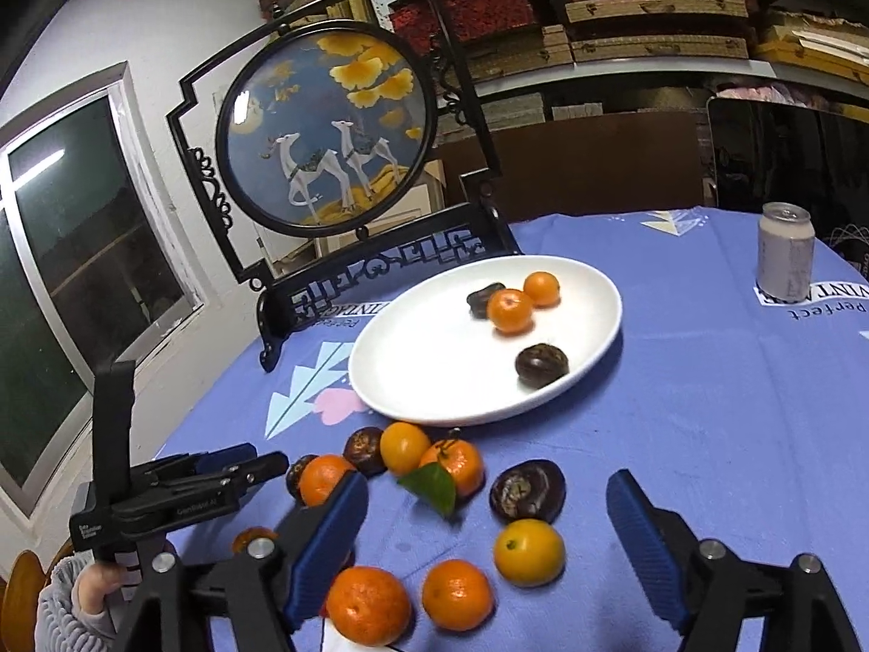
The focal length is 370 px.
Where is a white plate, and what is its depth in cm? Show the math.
Position in the image: (426, 362)
Endpoints: (351, 384), (620, 298)
Size in the image = √((620 − 351)² + (384 − 298)²) = 282 px
Actual size ≈ 24.5 cm
Distance from the camera = focal length × actual size / size in the image = 370 × 24.5 / 282 = 32.1 cm
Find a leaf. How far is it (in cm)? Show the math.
Position in the image: (429, 482)
Endpoints: (414, 470), (455, 501)
Size in the image = √((455 − 414)² + (501 − 470)²) = 51 px
Actual size ≈ 2.9 cm
Distance from the camera = focal length × actual size / size in the image = 370 × 2.9 / 51 = 21.0 cm
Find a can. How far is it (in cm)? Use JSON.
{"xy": [787, 236], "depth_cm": 24.1}
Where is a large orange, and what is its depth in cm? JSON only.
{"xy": [369, 606], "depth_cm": 15.2}
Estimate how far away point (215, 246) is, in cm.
105.6
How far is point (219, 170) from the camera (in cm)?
35.4
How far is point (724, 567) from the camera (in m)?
0.062
